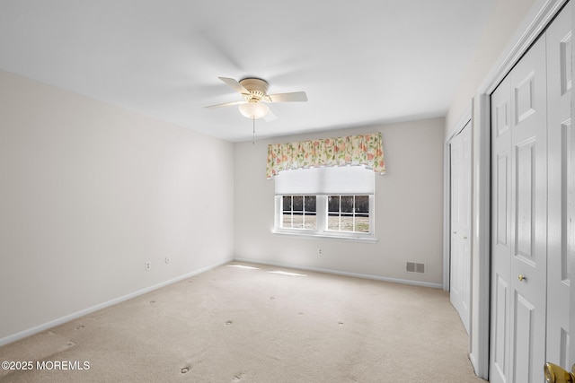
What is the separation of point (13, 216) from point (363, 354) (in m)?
3.50

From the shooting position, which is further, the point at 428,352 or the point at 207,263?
the point at 207,263

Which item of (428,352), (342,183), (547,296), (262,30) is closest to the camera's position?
(547,296)

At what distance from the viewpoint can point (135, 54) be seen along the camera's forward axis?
215 centimetres

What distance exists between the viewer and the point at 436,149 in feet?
12.6

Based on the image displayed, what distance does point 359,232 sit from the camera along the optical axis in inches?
175

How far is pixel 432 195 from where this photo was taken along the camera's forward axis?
3.87 meters

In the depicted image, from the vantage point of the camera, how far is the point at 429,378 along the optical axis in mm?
1932

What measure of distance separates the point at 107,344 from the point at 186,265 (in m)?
2.00

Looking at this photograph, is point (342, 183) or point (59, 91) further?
point (342, 183)

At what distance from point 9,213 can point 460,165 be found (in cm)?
465

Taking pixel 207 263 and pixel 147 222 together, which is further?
pixel 207 263

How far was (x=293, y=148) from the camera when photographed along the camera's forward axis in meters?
4.82

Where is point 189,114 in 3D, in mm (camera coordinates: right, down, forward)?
(-1414, -1110, 3697)

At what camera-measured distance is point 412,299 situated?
340cm

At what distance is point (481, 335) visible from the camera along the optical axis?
1.90 m

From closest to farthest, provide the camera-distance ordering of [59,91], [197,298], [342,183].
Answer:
[59,91] < [197,298] < [342,183]

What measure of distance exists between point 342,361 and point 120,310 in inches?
104

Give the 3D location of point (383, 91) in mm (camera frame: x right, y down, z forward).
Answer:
(1082, -1128, 2910)

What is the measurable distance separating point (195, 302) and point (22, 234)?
1.91m

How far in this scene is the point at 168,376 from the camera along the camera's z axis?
1.97 meters

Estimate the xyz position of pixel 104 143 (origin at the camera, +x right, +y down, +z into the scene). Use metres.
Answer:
(-2.30, -0.61, 3.23)

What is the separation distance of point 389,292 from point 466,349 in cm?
135
